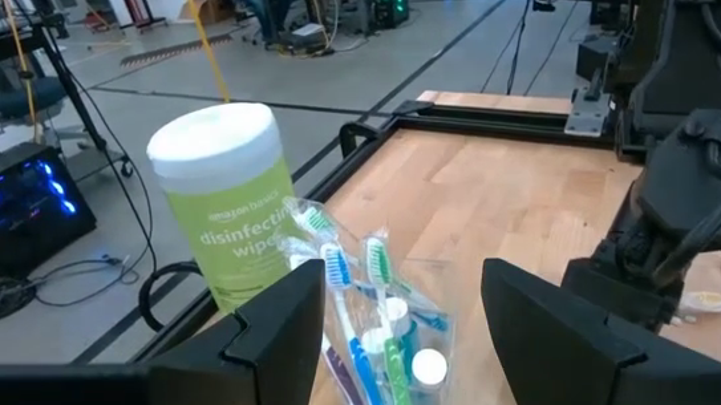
closer to camera (pixel (428,215) vs pixel (28,318)):
pixel (428,215)
camera depth of pixel (258,325):
7.0 centimetres
range to pixel (255,256):
37.1 centimetres
pixel (12,259) distance from lens:
207.8 centimetres
Distance (pixel (28,318), pixel (258,325)):
230.9 centimetres
pixel (441,57) depth from viewpoint:
386.5 centimetres
